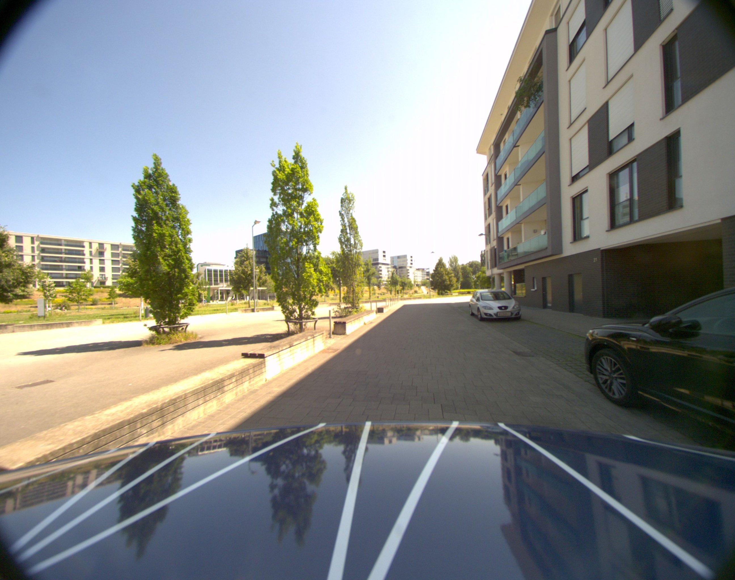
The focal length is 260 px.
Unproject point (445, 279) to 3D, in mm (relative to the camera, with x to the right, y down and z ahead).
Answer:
(15428, -2634, 52115)

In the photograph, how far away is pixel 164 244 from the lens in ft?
29.9

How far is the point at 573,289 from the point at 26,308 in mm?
102317

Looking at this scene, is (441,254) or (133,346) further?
(441,254)

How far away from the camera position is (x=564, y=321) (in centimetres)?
1098

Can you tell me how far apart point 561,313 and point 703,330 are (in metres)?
13.8

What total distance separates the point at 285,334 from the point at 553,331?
9619 millimetres

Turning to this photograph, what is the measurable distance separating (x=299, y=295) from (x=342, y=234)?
25.1 ft

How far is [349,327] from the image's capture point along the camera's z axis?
10147mm

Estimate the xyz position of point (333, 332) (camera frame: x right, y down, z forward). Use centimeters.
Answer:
(-132, 149, 975)

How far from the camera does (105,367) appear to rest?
704cm

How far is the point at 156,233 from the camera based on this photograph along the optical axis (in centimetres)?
903

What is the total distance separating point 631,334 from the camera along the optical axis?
3345 mm

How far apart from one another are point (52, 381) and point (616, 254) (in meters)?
18.7

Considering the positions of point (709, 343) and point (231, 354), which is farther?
point (231, 354)

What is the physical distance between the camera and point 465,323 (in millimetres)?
12236

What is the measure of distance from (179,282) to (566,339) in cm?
1299

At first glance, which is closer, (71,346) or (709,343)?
(709,343)

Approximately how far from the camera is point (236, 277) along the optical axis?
30.0 metres

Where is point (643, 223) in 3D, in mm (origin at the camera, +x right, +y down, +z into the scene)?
(9115, -2323, 8568)

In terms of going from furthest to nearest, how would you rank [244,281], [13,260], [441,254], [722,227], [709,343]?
[441,254], [244,281], [13,260], [722,227], [709,343]

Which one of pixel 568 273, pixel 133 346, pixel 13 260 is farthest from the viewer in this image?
pixel 13 260

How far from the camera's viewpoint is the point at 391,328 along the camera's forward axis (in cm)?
1138
